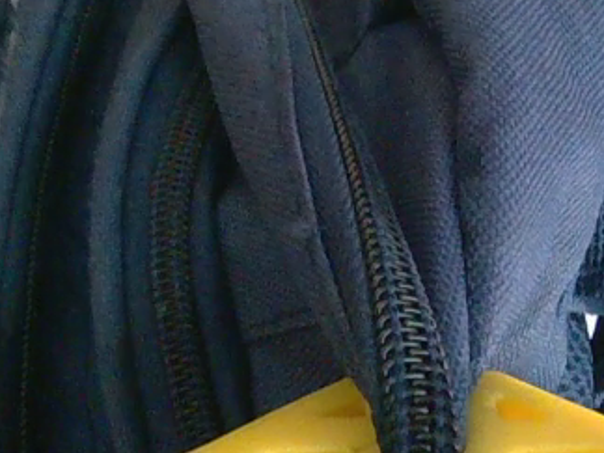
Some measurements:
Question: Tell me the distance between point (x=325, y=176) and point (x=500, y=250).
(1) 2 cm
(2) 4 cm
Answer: 1

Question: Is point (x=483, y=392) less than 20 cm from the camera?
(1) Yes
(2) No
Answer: 1

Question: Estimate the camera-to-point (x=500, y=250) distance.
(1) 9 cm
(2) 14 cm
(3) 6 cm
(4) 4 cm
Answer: 1

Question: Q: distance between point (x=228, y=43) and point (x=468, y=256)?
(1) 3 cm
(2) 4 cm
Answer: 2

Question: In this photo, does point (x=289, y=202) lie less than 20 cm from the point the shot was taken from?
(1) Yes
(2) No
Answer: 1

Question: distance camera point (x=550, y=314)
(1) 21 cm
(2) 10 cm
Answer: 2

